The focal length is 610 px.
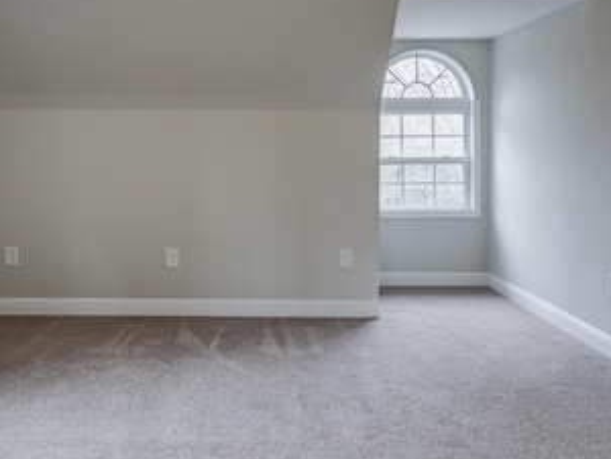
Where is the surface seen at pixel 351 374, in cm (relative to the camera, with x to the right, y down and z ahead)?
(22, 73, 324)

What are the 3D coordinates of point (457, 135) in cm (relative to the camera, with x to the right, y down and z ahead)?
(130, -83, 539)

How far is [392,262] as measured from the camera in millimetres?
5296

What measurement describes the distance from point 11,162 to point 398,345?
2803 millimetres

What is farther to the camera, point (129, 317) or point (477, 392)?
point (129, 317)

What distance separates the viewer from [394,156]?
17.6 feet

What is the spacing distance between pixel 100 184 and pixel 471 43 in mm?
3276

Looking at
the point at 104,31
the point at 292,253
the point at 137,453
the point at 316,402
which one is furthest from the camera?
the point at 292,253

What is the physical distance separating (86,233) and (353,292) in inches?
74.1

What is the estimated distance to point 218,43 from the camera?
3750 millimetres

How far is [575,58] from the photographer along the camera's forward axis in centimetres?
386

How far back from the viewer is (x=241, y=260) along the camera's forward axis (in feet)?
13.9

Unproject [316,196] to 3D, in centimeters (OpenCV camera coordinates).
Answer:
(7, -23, 423)

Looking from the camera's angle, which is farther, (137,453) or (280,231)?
(280,231)

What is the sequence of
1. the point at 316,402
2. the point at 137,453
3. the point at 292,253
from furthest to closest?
1. the point at 292,253
2. the point at 316,402
3. the point at 137,453

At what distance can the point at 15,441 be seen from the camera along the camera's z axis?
241 centimetres

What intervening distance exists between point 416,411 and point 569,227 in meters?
1.87

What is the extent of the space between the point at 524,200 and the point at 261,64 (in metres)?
2.22

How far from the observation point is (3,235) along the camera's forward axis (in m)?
4.09

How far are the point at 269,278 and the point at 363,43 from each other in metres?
1.68

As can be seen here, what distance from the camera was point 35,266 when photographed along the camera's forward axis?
414 centimetres

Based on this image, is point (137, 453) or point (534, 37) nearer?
point (137, 453)

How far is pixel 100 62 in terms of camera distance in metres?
3.78
